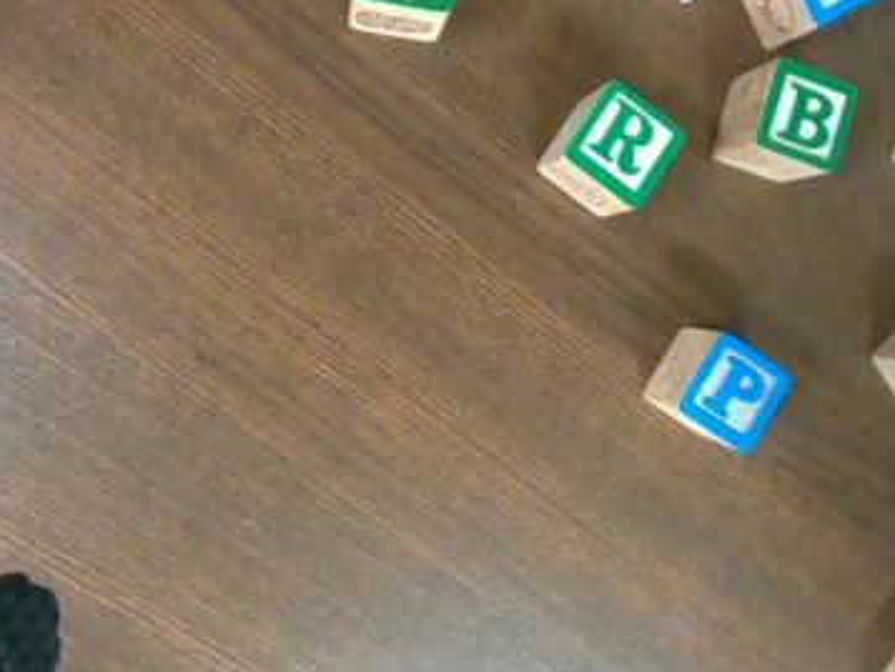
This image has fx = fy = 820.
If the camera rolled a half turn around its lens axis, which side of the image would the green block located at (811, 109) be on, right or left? left
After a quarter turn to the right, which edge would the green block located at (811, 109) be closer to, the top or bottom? bottom
